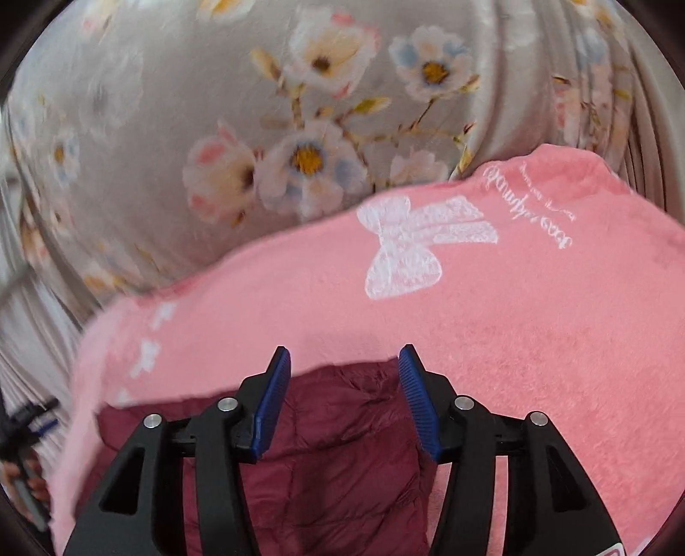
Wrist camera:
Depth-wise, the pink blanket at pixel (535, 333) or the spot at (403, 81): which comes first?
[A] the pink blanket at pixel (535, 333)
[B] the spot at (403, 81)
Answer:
[A]
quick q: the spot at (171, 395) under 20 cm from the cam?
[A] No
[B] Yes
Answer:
[A]
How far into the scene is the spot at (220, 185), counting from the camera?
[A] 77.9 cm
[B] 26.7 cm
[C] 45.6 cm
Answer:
[C]
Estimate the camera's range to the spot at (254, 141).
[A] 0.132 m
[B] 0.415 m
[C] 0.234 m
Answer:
[B]
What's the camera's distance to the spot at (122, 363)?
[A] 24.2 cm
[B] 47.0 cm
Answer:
[B]
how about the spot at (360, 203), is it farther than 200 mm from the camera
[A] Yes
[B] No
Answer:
[A]
